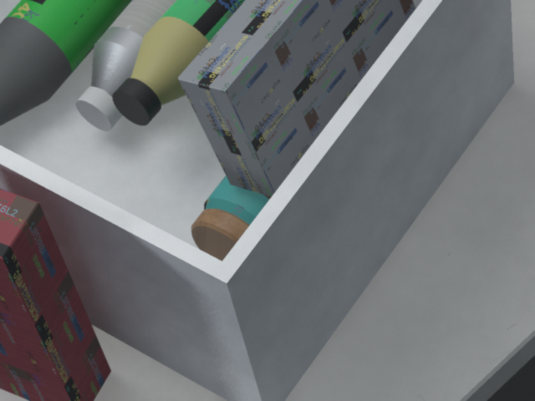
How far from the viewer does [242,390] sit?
3.759ft

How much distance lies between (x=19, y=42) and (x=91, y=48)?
0.196ft

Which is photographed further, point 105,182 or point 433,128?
point 105,182

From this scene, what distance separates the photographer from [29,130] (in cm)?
131.1

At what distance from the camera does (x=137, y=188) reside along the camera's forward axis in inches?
50.08

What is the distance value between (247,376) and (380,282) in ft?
0.441

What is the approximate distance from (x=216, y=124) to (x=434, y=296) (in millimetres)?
186

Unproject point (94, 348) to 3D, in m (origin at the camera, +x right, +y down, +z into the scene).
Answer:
(-0.107, 0.092, 1.166)

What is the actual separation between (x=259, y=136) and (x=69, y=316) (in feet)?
0.513

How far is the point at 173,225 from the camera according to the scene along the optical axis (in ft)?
4.106

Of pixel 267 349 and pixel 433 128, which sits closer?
pixel 267 349

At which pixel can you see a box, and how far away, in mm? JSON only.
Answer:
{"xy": [283, 78], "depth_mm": 1136}

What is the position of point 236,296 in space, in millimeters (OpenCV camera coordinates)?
(-17, 53, 1042)

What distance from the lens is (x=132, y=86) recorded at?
120.7 centimetres

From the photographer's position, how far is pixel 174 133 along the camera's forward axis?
129.3cm

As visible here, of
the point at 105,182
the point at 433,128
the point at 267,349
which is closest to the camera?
the point at 267,349

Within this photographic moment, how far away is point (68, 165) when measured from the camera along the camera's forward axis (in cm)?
129.0

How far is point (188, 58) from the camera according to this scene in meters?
1.215
